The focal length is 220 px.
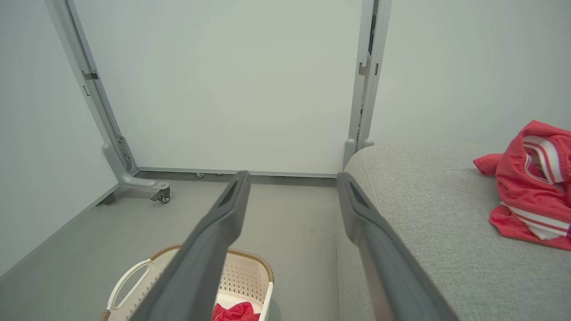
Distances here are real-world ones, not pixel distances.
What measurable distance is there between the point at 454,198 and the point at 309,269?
1.400ft

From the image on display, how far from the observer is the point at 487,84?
664 millimetres

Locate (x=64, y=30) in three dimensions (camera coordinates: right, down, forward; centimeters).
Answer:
(-71.8, -42.5, 67.4)

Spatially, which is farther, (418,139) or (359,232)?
(418,139)

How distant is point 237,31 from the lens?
0.694 metres

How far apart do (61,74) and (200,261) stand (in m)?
0.930

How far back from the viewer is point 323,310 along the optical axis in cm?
52.0

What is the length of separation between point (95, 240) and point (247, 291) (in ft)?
1.966

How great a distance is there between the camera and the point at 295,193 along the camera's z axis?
3.004 feet

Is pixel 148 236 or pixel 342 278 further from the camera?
pixel 148 236

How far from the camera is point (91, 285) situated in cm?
59.8

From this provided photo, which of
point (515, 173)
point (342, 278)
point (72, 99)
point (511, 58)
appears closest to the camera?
point (515, 173)

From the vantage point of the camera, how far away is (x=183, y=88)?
2.628 feet

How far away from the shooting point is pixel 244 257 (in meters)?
0.493

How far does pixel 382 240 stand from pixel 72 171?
961 mm

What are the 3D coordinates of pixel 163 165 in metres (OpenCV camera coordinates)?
(-0.544, 0.021, 0.981)

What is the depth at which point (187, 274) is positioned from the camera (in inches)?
2.38

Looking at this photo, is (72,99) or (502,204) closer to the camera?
(502,204)

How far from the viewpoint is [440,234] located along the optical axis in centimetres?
27.5

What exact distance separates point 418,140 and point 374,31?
40.2 centimetres

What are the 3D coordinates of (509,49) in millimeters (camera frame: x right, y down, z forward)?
(667, -330, 612)

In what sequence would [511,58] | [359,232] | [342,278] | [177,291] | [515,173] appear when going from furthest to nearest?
[511,58]
[342,278]
[515,173]
[359,232]
[177,291]

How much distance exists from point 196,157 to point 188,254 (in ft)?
3.085
